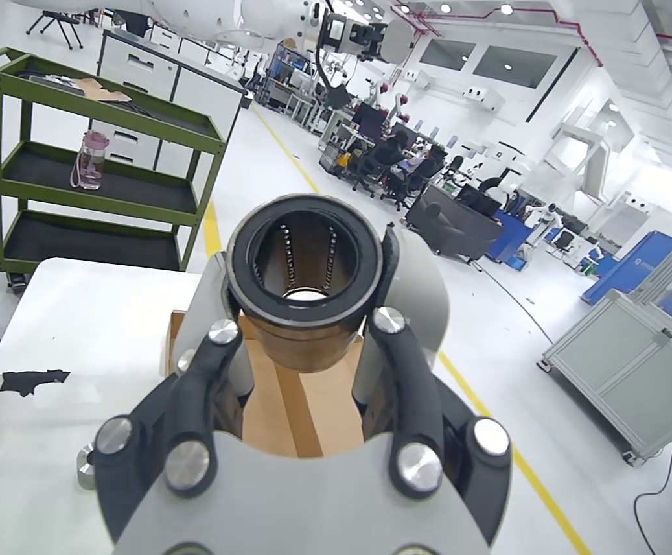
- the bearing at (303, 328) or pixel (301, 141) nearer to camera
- the bearing at (303, 328)
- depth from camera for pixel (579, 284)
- 17.6 feet
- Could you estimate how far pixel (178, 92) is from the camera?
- 4.6 feet
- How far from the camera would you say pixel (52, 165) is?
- 3.3 feet
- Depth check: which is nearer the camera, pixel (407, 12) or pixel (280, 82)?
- pixel (280, 82)
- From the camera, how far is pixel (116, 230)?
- 4.3 feet
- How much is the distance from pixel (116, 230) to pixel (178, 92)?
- 2.4 feet
